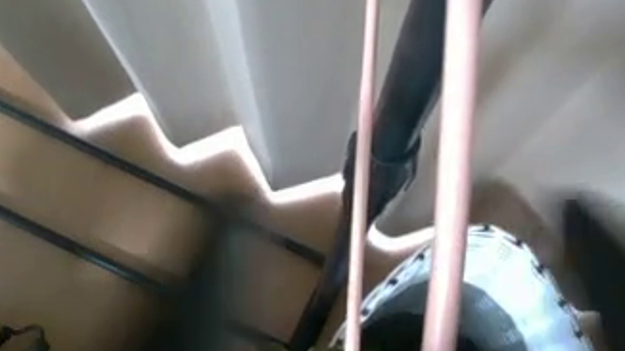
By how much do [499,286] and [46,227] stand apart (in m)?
0.745

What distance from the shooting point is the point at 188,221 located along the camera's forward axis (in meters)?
1.071

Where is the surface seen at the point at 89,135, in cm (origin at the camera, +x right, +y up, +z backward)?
(-37.4, 6.6, -108.7)

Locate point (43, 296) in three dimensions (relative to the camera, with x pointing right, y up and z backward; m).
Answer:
(-0.436, -0.198, -1.027)

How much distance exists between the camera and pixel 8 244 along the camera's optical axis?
3.440 feet

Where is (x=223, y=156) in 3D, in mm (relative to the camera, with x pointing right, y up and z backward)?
(-149, 31, -1081)

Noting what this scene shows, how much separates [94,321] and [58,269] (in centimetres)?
10.6

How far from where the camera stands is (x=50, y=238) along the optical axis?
3.450ft

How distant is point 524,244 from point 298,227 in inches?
19.66

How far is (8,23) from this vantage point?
2.528ft

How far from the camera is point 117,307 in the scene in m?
1.025

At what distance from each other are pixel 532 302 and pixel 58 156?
808mm

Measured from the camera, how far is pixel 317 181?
3.548 feet

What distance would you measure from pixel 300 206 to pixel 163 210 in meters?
0.229

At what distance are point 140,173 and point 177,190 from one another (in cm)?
6.8

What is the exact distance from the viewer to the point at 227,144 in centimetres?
108.6

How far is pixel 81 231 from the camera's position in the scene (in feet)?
3.474

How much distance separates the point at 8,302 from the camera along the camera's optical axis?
102.5cm
